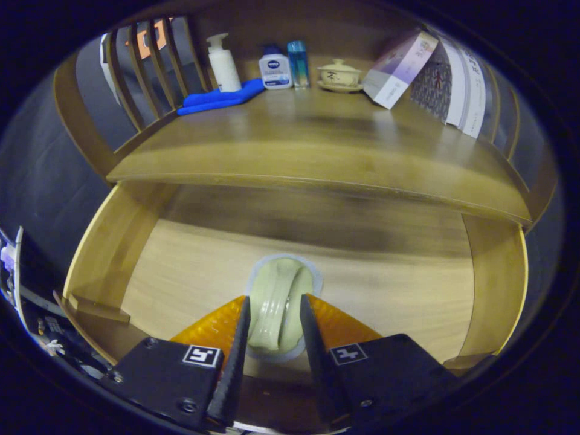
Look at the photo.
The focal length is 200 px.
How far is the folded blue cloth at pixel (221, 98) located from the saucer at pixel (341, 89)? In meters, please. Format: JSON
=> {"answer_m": 0.205}
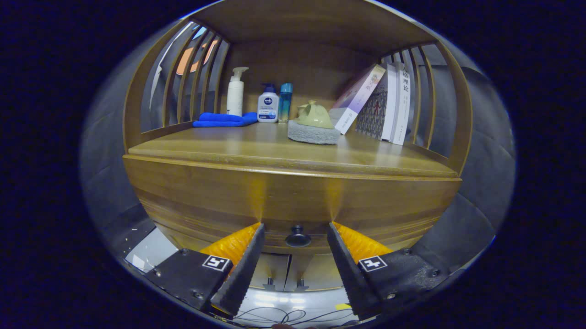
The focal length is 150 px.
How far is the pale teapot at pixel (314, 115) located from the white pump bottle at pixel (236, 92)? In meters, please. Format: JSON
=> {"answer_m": 0.272}
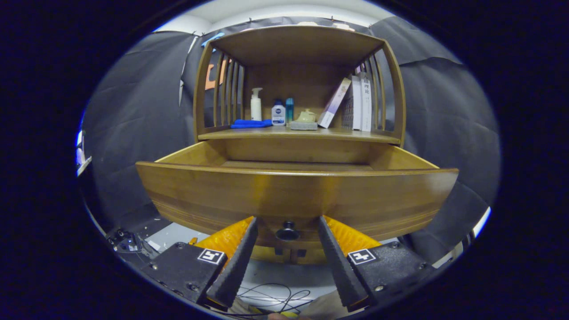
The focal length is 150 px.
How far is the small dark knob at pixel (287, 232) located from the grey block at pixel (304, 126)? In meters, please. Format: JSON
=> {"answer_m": 0.299}
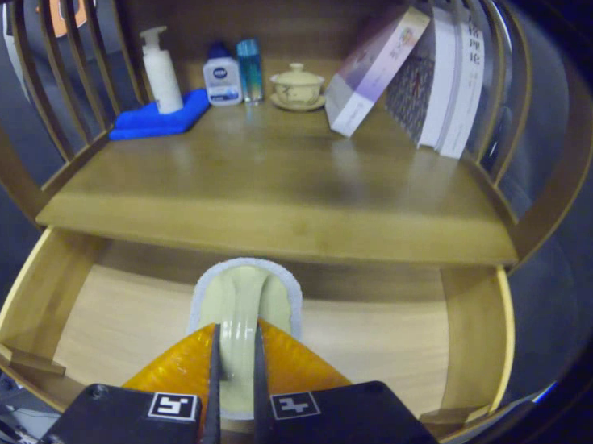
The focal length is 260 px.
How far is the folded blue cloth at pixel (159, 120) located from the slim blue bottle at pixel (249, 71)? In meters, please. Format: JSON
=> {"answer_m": 0.168}
